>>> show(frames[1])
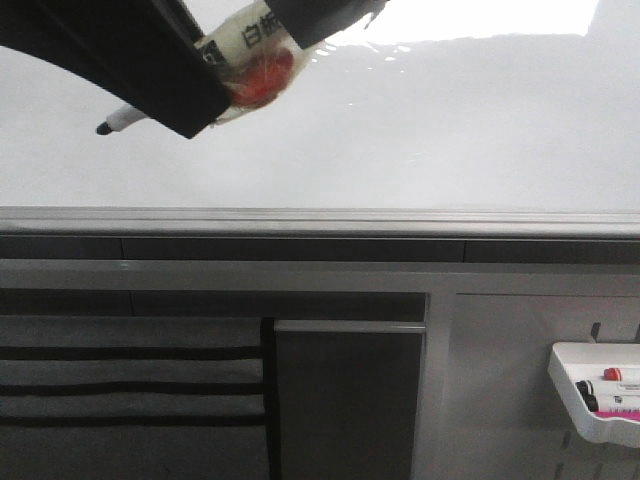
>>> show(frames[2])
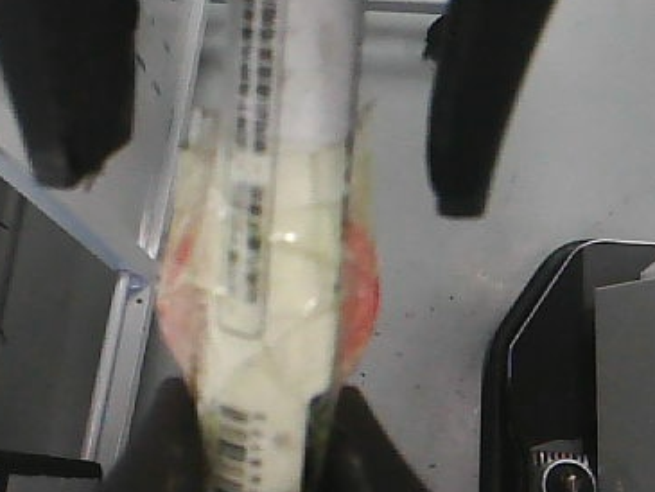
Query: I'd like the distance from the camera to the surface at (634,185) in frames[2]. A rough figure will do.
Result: 1111 mm
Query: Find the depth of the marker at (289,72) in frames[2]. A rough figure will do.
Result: 85 mm
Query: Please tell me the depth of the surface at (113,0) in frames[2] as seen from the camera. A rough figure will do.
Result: 85 mm
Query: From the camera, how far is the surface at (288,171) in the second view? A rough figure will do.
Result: 87 mm
